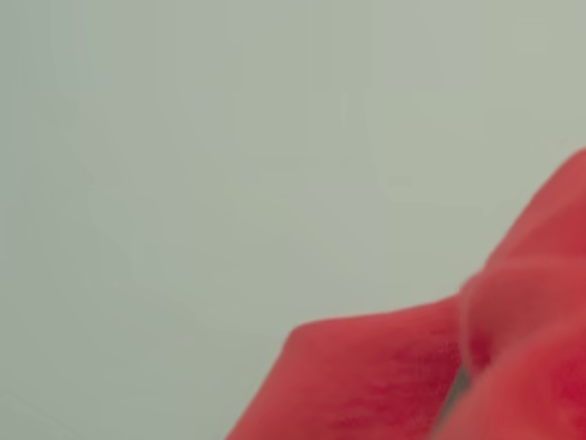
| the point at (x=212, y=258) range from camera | 0.573 m. |
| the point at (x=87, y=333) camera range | 0.594 m. |
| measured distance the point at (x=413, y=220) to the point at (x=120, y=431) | 0.284 m. |
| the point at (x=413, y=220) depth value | 0.554 m. |
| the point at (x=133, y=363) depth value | 0.597 m. |
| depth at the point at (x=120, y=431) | 0.611 m. |
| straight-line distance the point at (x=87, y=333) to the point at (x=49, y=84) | 0.176 m. |
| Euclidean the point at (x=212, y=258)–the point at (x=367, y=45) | 0.188 m. |
